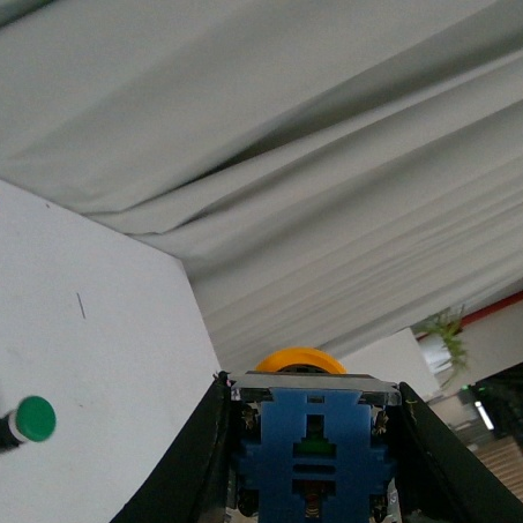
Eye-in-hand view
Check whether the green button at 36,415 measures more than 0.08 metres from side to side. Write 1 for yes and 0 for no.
0
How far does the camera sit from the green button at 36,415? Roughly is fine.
Roughly 14 inches.
